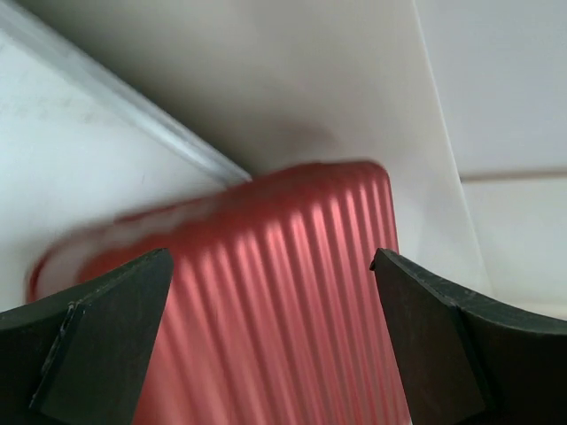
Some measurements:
(1) To get to the metal strip at pixel column 133, row 111, must the ribbed shell at pixel column 283, row 292 move right or left in the picture?
Solution: left
(2) Would advancing the gripper 10 cm along its pointing direction carry the fingertips beyond the point level with the ribbed shell at pixel column 283, row 292?
Solution: yes
(3) On the screen, to get to the ribbed shell at pixel column 283, row 292, which vertical direction does the metal strip at pixel column 133, row 111 need to take?
Solution: down
